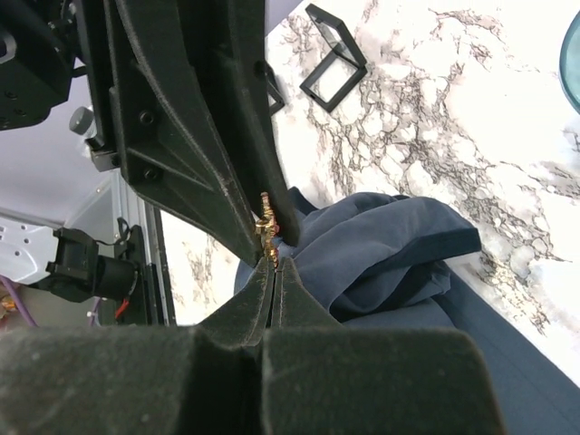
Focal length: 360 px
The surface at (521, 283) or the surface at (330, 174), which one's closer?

Closer: the surface at (521, 283)

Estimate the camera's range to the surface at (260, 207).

Looks like 16.4 cm.

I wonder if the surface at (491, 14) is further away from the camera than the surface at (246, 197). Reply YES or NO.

YES

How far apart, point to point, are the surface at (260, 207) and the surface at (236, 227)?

About 1.7 cm.

